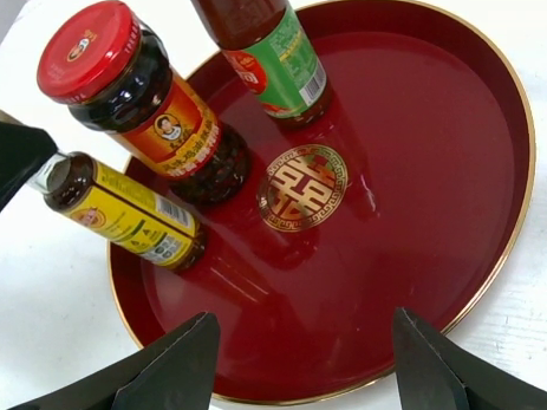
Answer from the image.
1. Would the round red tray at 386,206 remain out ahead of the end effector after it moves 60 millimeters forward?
Yes.
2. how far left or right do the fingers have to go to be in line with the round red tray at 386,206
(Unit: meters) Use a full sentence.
The left/right displacement of the round red tray at 386,206 relative to the tool tip is 0.048 meters right.
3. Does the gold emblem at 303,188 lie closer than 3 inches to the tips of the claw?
No.
